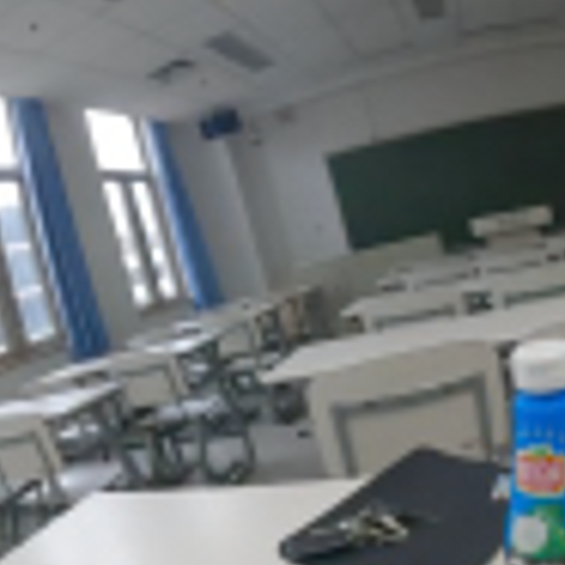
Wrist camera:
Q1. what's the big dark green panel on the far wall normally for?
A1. Writing on with chalk

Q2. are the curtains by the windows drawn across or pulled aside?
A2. Pulled aside

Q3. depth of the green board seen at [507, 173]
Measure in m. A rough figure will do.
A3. 6.1

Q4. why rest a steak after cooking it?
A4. So it keeps its juices when cut

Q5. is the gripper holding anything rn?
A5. No, no gripper or held object in view

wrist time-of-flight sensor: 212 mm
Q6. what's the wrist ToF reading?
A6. 212 mm

